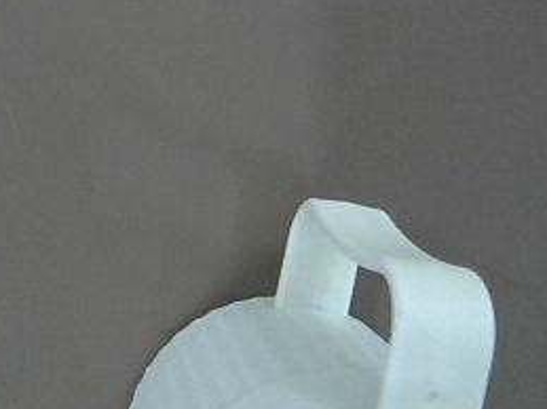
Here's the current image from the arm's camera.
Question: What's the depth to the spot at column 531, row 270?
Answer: Close to 273 mm.

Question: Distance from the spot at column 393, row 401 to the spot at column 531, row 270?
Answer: They're about 108 mm apart.

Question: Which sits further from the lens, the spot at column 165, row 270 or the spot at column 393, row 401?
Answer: My answer is the spot at column 165, row 270.

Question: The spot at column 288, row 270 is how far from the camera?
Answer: It's roughly 242 mm from the lens.

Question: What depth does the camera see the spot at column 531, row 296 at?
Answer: 274 mm or so.

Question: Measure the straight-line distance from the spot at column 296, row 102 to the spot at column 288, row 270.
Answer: Best guess: 42 mm.

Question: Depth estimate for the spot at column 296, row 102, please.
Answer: Around 249 mm.

